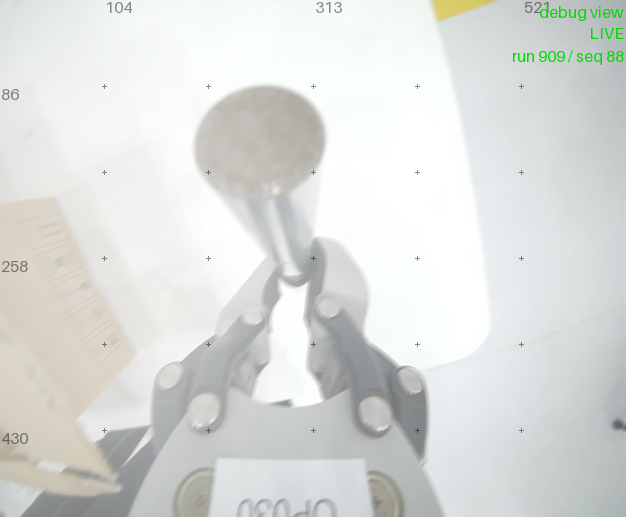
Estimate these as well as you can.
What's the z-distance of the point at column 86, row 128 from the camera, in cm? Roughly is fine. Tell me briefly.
About 25 cm.
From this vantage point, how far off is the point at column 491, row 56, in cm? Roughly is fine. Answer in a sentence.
It's 66 cm away.
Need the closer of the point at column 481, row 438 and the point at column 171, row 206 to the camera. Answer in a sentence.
The point at column 171, row 206 is nearer the lens.
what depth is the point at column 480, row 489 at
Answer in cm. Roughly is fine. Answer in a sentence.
Its depth is about 121 cm.
